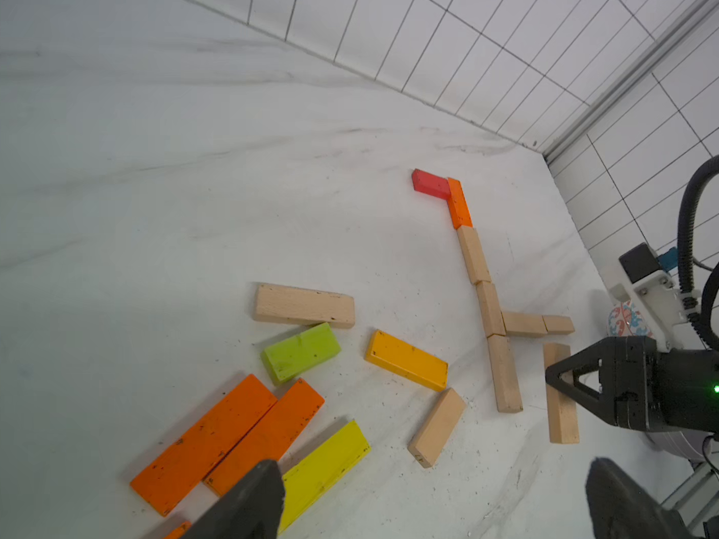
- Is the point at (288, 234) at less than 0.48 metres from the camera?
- Yes.
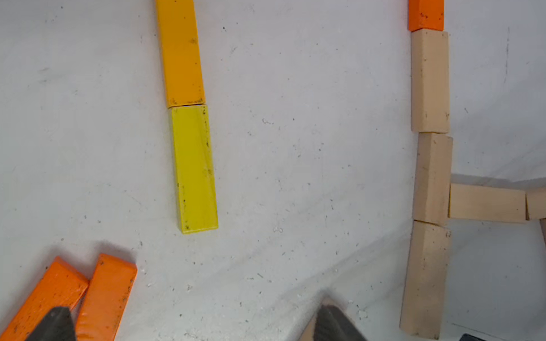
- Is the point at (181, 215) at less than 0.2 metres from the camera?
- No.
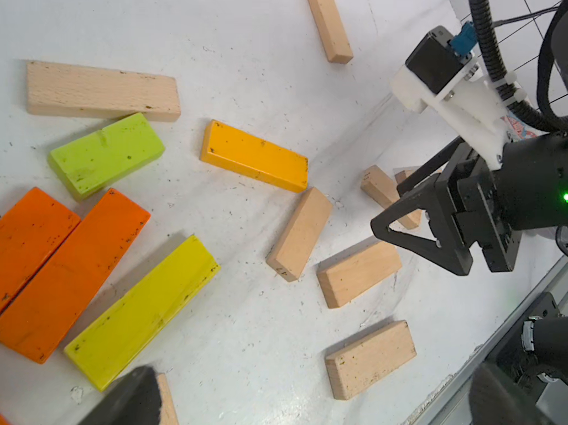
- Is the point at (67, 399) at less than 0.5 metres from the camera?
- Yes.
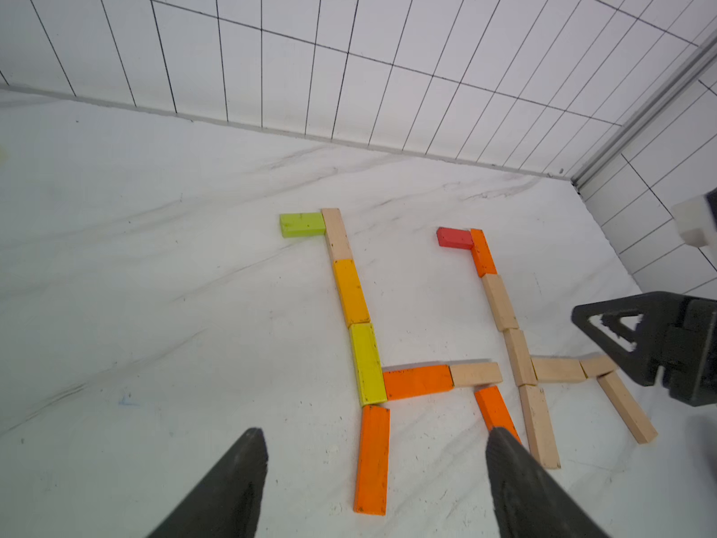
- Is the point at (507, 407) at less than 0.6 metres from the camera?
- Yes.
